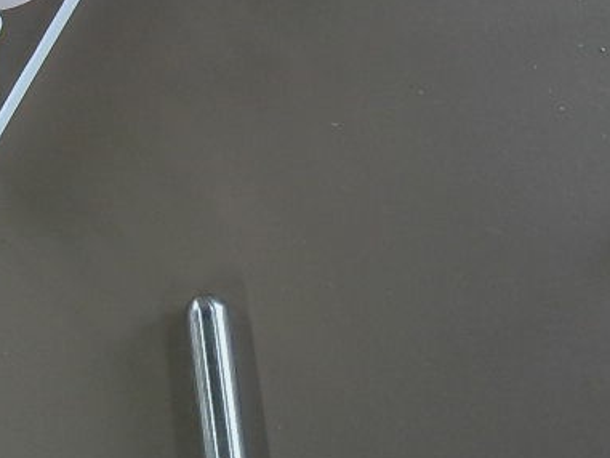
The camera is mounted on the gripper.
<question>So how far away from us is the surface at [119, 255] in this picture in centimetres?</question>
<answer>40.8 centimetres</answer>
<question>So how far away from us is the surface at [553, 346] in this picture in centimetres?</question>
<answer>41.9 centimetres</answer>
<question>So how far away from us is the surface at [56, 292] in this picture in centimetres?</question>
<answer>40.5 centimetres</answer>
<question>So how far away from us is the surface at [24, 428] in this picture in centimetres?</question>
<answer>39.9 centimetres</answer>
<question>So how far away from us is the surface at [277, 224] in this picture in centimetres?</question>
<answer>41.4 centimetres</answer>
